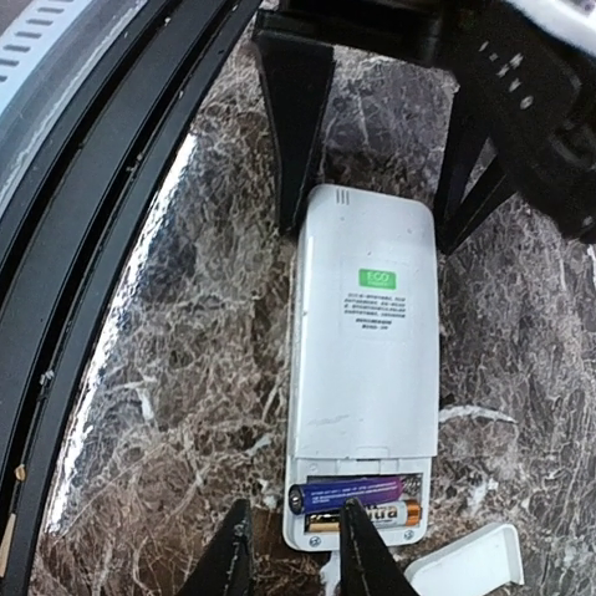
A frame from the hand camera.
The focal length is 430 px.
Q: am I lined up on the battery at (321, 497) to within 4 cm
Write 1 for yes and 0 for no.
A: 1
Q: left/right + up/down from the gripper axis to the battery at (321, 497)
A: It's 0.008 m right and 0.024 m down in the gripper's frame.
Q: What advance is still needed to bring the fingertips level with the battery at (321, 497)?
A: Still 0.025 m.
